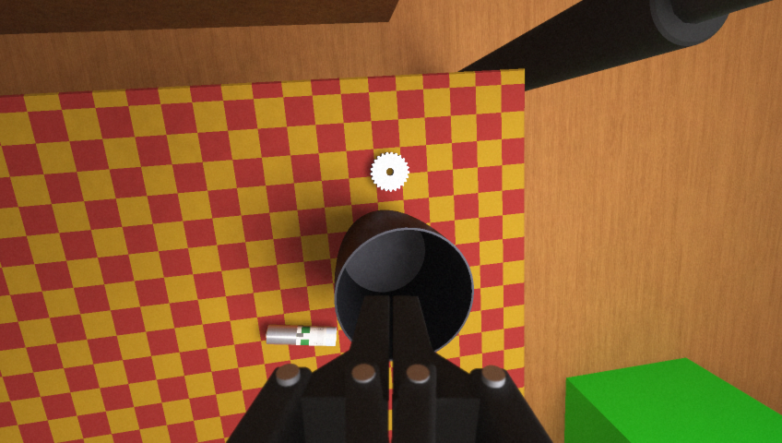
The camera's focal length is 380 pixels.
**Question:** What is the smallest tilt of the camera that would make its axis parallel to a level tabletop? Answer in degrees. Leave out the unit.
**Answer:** 76

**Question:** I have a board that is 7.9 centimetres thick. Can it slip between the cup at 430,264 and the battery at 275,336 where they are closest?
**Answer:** no

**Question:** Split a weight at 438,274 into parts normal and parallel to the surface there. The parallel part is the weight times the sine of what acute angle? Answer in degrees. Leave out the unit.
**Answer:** 85

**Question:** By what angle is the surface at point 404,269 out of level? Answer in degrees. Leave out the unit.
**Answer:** 0

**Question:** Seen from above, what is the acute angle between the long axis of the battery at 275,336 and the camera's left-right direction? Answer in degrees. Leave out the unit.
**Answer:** 7

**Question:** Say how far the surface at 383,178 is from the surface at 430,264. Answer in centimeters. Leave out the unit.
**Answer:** 9.3

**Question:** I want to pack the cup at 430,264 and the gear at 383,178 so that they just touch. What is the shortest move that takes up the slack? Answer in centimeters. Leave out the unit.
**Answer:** 1.8

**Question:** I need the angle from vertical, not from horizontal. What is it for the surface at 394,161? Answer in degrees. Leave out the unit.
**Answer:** 90

